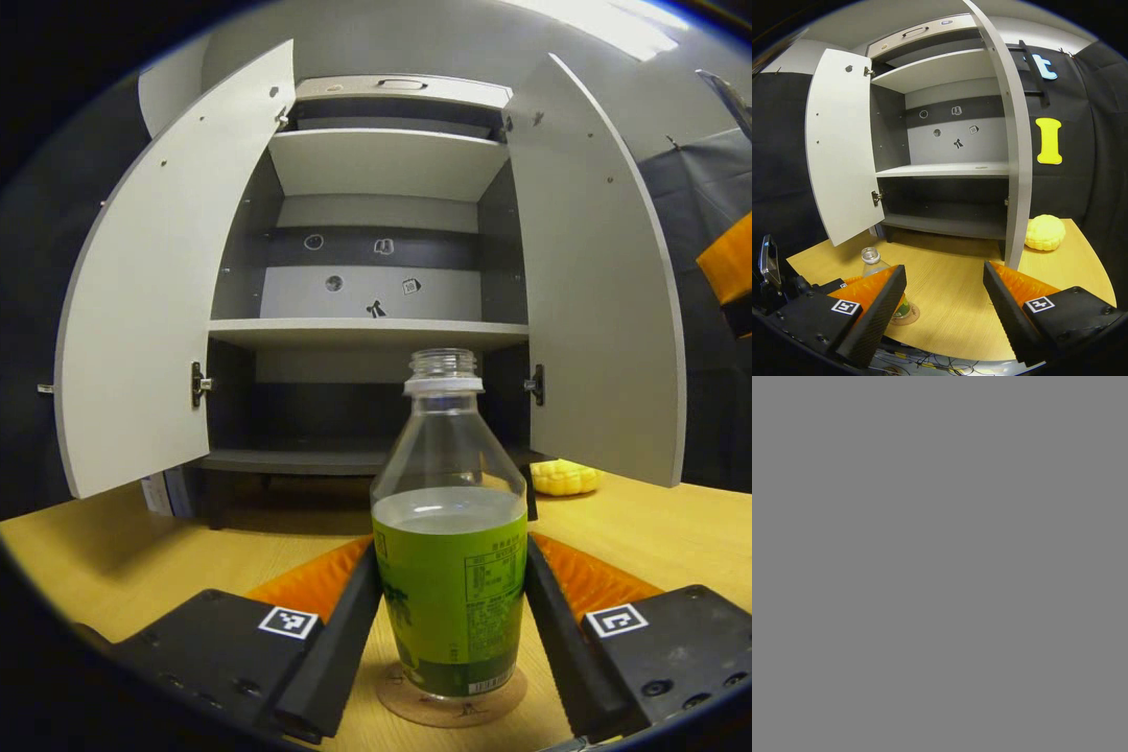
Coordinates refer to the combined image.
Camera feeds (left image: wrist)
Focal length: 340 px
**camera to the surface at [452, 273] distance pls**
I'd estimate 0.713 meters.

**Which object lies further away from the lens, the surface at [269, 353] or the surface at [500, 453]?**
The surface at [269, 353] is further away.

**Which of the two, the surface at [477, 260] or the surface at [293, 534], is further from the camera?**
The more distant is the surface at [477, 260].

